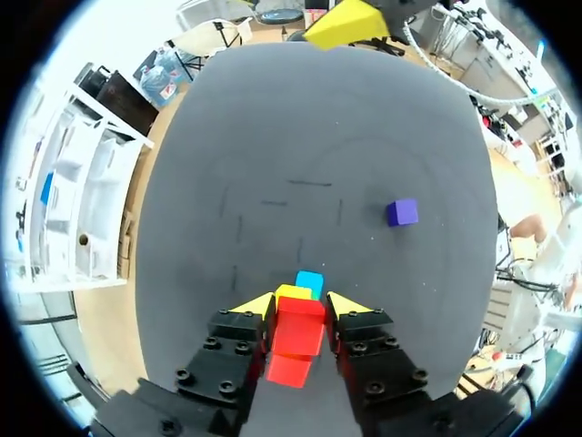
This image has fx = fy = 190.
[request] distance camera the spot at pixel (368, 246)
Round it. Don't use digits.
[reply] nine inches
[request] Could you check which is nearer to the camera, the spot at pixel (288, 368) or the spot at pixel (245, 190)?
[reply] the spot at pixel (288, 368)
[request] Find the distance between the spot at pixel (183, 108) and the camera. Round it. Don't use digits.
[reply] twelve inches
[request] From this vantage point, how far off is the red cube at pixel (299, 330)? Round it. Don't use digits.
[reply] four inches
